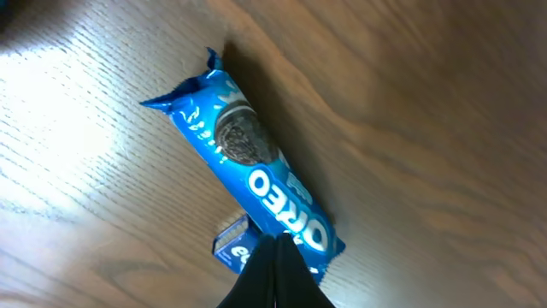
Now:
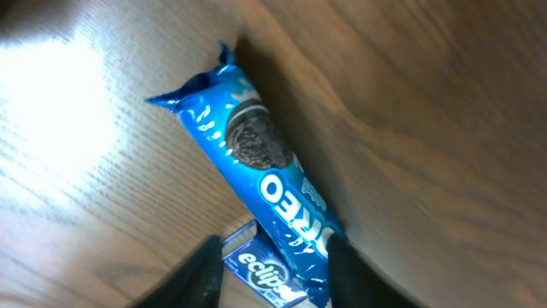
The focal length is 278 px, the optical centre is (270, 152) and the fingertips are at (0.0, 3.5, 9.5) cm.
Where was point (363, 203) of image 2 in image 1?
[349, 196]
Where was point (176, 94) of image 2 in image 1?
[168, 97]
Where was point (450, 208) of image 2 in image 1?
[432, 200]
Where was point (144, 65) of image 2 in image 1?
[138, 70]
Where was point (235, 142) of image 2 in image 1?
[224, 140]
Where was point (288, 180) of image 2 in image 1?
[274, 175]
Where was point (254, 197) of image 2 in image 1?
[243, 191]
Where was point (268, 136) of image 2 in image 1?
[254, 134]
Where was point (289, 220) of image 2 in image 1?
[276, 212]
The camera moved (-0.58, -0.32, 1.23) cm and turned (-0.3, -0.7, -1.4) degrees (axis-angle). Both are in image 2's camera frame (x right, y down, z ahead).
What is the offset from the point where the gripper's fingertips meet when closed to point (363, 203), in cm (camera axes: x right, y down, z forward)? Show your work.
Match in image 1: (349, 196)
Lens distortion: small, but there's too little parallax to triangulate reliably
Depth ≈ 21.7 cm
Right of the camera = (x − centre x) × depth / focal length = (363 − 270) × 21.7 / 278 = 7.3 cm
Down from the camera = (y − centre y) × depth / focal length = (203 − 152) × 21.7 / 278 = 4.0 cm
From the fingertips = (right, down, depth) − fingertips = (7.3, 4.0, 21.7) − (0.0, 3.5, 9.5) = (7.3, 0.5, 12.2) cm
Between the fingers? no
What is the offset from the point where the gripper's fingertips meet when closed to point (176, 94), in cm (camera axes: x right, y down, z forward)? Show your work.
Match in image 1: (168, 97)
Lens distortion: small
Without the rotation = (168, 97) rotated by (0.3, 0.7, 1.4) degrees = (173, 93)
Shift in x = 173 − 176 = -3 px, too small to triangulate
Depth ≈ 13.2 cm
Right of the camera = (x − centre x) × depth / focal length = (176 − 270) × 13.2 / 278 = -4.5 cm
Down from the camera = (y − centre y) × depth / focal length = (94 − 152) × 13.2 / 278 = -2.8 cm
From the fingertips = (right, down, depth) − fingertips = (-4.5, -2.8, 13.2) − (0.0, 3.5, 9.5) = (-4.5, -6.3, 3.7) cm
Between the fingers? no
